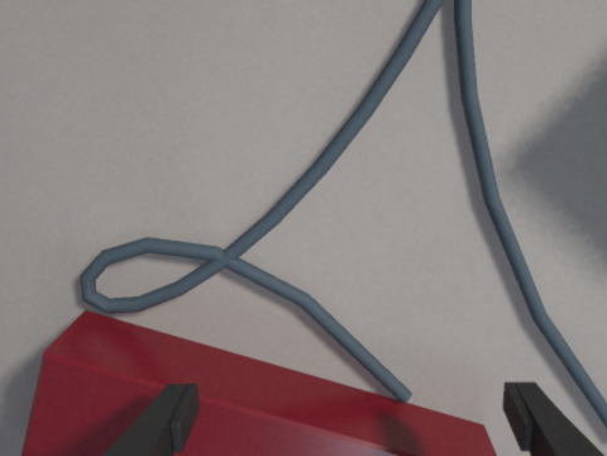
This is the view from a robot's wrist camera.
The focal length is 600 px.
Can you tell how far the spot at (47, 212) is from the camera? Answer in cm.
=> approximately 14.9 cm
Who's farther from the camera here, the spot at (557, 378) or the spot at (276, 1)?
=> the spot at (557, 378)
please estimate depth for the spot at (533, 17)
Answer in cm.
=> approximately 13.1 cm
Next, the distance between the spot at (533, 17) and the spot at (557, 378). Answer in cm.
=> approximately 9.2 cm
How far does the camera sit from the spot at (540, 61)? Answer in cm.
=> approximately 13.4 cm
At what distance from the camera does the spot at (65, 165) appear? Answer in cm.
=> approximately 14.6 cm
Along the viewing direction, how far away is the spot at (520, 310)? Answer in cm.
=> approximately 15.0 cm
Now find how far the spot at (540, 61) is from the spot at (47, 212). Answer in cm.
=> approximately 12.3 cm
